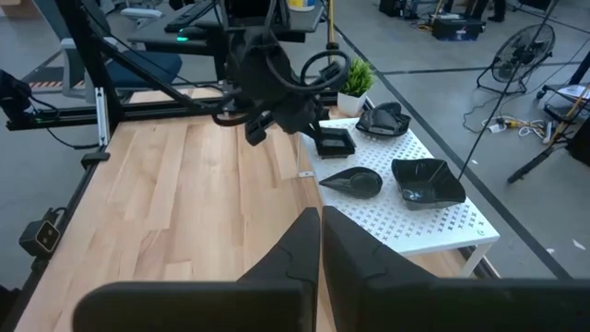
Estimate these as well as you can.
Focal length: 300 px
In this wrist-cam shot, should you move up or down to point straight at the white perforated stand at (427, 231)?
down
Give the along-axis distance from the fingertip plane to the white perforated stand at (427, 231). (Unit: inches) Number only.
10.0
If you want to line up with the white perforated stand at (427, 231), is it a left or a right move?
right
